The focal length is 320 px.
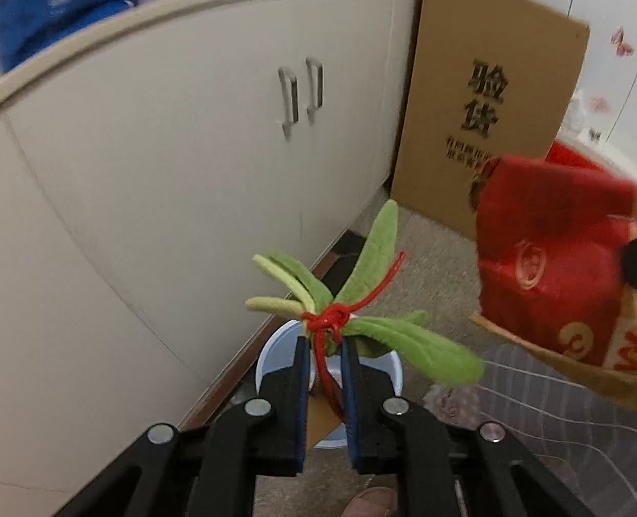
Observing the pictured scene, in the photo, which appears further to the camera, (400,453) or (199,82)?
(199,82)

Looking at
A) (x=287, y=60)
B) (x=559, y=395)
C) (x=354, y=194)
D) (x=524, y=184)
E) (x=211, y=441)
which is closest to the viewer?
(x=211, y=441)

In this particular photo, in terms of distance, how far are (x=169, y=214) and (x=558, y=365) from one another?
0.398 m

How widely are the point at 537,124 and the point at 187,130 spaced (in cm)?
83.6

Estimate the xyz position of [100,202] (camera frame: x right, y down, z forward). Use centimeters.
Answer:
(-22.2, -5.9, 26.0)

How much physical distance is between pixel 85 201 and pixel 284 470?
1.002 feet

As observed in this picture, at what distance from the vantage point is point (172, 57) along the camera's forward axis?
0.247 m

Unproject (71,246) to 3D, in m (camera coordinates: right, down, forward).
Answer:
(-0.251, -0.015, 0.247)

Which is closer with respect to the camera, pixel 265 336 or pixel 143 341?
pixel 143 341

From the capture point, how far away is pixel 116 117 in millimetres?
232

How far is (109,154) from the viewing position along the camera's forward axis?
0.246m

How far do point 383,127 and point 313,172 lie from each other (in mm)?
356

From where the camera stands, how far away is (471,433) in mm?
64

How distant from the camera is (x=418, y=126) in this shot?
0.876 meters

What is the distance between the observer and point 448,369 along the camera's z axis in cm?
11.3

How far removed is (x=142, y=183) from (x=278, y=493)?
0.694 m

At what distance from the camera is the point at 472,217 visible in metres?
0.974

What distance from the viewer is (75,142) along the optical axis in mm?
206

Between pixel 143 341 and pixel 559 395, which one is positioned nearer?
pixel 559 395

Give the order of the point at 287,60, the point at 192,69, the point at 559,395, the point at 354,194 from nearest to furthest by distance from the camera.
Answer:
the point at 559,395
the point at 192,69
the point at 287,60
the point at 354,194

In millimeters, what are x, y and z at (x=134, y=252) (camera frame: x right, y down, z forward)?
(-220, -8, 332)

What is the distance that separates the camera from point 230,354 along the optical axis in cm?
67.6

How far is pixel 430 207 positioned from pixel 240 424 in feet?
3.599
